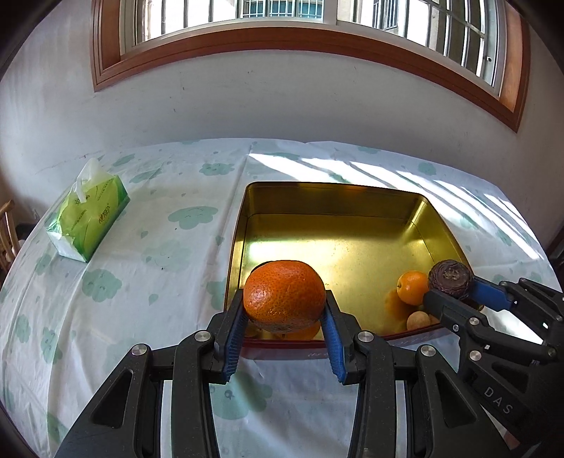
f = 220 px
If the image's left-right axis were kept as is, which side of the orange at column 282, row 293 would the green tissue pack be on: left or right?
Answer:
Left
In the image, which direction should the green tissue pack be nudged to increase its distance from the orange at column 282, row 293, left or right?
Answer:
Left
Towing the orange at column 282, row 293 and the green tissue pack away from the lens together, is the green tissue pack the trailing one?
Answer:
No
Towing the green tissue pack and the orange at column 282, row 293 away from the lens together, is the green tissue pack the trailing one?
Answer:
No
